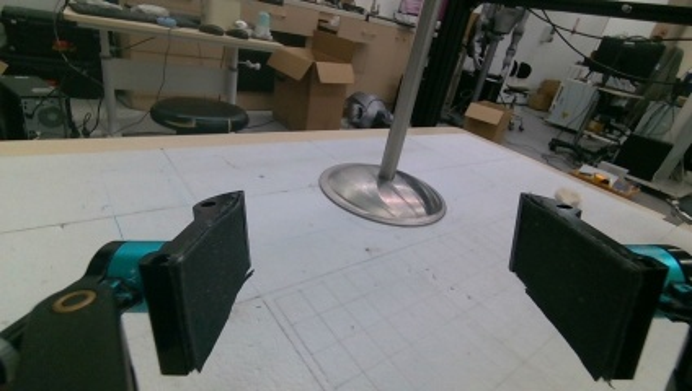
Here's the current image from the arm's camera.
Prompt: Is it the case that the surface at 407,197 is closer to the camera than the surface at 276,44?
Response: yes

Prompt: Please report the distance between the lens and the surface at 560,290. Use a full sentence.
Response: From where the picture was taken, the surface at 560,290 is about 81 mm away.

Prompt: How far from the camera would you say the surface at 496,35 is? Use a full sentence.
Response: Seen from the camera, the surface at 496,35 lies at a depth of 3239 mm.

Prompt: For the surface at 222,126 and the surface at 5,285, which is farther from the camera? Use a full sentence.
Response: Out of the surface at 222,126 and the surface at 5,285, the one further from the camera is the surface at 222,126.

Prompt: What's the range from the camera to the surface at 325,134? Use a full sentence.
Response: The camera sees the surface at 325,134 at a depth of 571 mm.

